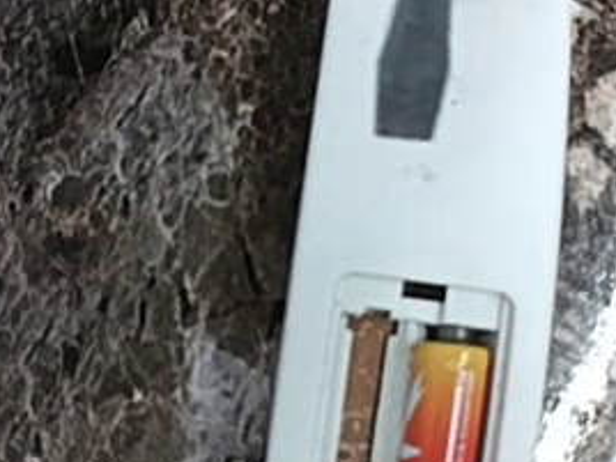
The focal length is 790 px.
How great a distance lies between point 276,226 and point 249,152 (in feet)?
0.041

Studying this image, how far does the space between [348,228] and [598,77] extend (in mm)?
58

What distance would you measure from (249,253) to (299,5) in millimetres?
42

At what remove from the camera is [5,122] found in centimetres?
12.4

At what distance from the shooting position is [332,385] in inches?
3.94

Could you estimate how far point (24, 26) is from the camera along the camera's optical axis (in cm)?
12.7

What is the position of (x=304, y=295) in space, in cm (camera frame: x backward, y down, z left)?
(-10.1, 0.8, 0.0)

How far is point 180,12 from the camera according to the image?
0.128m

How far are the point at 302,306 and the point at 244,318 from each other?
0.022m

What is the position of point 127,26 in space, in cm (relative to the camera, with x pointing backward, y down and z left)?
(-12.7, -3.4, 3.0)

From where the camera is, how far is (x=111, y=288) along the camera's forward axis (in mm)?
121

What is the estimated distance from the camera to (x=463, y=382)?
99 mm

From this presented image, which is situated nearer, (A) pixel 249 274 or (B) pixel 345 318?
(B) pixel 345 318

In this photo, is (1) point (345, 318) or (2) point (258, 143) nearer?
(1) point (345, 318)

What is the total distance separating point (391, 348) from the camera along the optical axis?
0.101 metres

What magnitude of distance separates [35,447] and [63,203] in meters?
0.039

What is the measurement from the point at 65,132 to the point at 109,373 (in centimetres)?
4.0

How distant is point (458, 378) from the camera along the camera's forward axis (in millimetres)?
99

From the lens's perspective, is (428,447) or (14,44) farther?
(14,44)

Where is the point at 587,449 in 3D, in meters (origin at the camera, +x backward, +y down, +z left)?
(-0.118, 0.035, -0.045)

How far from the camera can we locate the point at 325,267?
0.333 feet
